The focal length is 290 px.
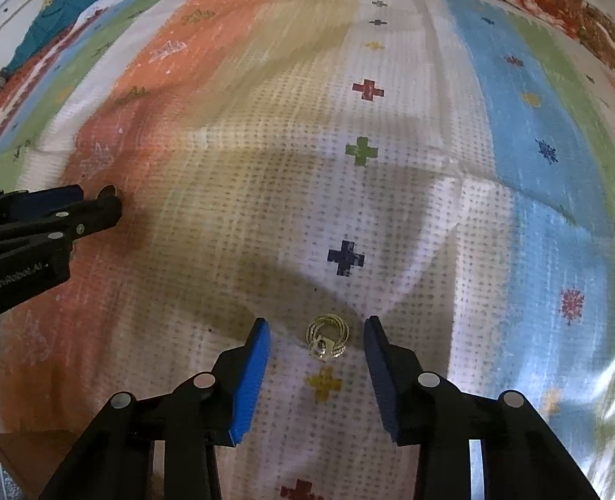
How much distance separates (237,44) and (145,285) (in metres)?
0.201

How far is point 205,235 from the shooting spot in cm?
13.8

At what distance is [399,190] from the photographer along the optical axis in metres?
0.135

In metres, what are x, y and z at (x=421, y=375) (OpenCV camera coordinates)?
(0.034, 0.038, 0.076)

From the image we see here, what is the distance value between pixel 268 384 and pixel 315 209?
83 mm

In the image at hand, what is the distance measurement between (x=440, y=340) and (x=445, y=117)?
13.3 centimetres

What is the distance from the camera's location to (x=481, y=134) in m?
0.149

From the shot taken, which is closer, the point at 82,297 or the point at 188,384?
the point at 188,384

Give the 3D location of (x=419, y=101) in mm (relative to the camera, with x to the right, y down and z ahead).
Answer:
(71, -96, 158)

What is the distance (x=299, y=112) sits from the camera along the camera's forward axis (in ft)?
0.513

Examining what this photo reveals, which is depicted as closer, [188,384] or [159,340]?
[188,384]

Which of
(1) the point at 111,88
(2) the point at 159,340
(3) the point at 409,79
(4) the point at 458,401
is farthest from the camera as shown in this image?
(1) the point at 111,88

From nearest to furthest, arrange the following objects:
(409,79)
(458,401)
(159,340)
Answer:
(458,401) < (159,340) < (409,79)

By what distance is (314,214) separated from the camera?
0.137m

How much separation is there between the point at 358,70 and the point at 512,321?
7.12 inches

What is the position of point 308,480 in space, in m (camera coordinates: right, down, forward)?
(-0.001, 0.102, 0.098)

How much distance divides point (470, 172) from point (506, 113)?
0.280 feet

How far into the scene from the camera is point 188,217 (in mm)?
142

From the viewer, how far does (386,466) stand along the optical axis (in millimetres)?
95

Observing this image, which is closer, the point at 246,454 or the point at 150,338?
the point at 246,454

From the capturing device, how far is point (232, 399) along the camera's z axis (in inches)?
2.85

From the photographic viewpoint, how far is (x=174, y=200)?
0.481ft

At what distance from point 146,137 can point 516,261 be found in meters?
0.234
